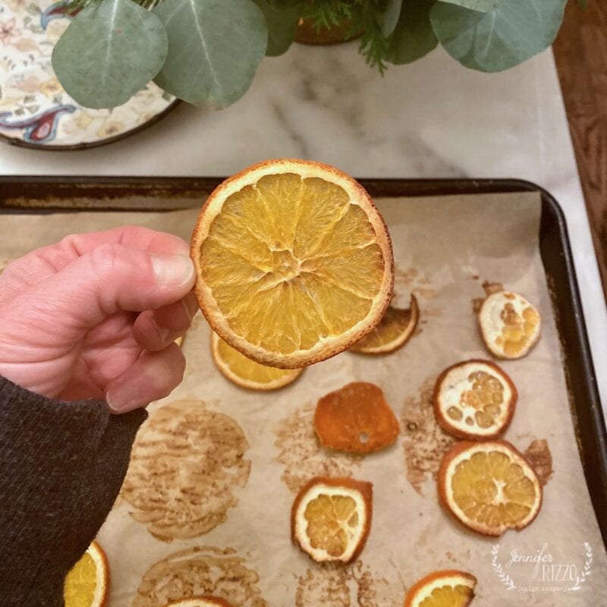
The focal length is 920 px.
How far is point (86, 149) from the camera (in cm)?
43.5
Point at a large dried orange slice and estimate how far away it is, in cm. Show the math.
Location: (291, 262)
Edge pixels: (261, 164), (322, 360)
Span in the image = √((322 − 261)² + (360 − 164)²) = 205 px
Actual span ≈ 7.0 cm
Distance from the camera = focal length × actual span ÷ span in the image = 920 × 7.0 ÷ 205 = 31.4 cm
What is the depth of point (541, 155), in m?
0.45
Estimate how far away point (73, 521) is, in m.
0.31
